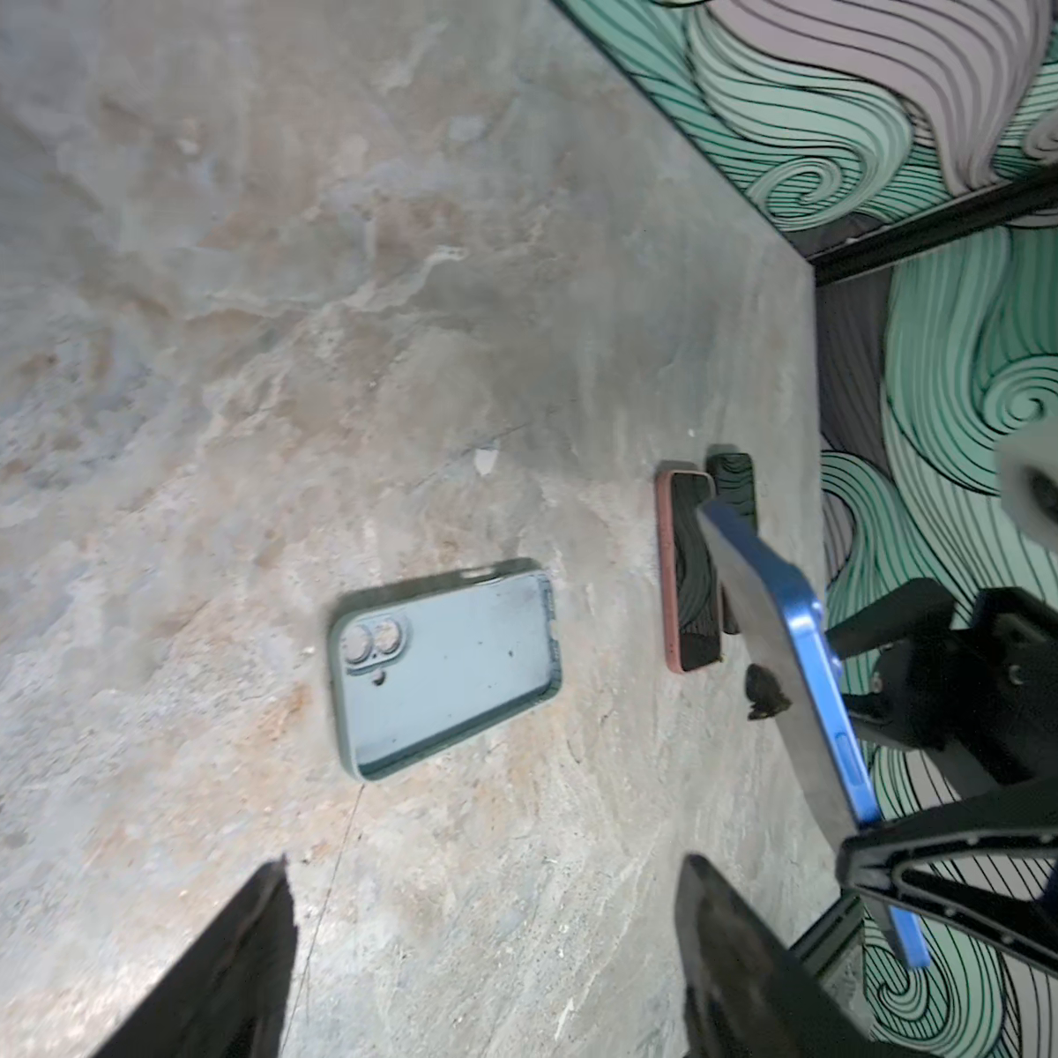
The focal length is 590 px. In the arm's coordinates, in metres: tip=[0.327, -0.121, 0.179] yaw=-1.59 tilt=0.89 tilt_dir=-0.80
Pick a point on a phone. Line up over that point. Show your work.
Phone: pixel (683, 487)
Spot straight below the gripper: (170, 737)
Gap right in the picture ≈ 0.363 m
Gap up in the picture ≈ 0.138 m
Picture right, in the arm's axes = (cos(yaw), sin(yaw)) = (cos(-1.59), sin(-1.59)) = (-0.019, -1.000)
Picture up, in the arm's axes = (-sin(yaw), cos(yaw)) = (1.000, -0.019)
Move = gap right · picture right + gap up · picture up = 0.363 · (-0.019, -1.000) + 0.138 · (1.000, -0.019) = (0.131, -0.366) m
Goal = tip + move = (0.327, -0.121) + (0.131, -0.366) = (0.458, -0.487) m
Distance to move = √(0.131² + (-0.366)²) = 0.389 m
Already lined up (within 0.02 m)? 0.389 ≥ 0.02, so no
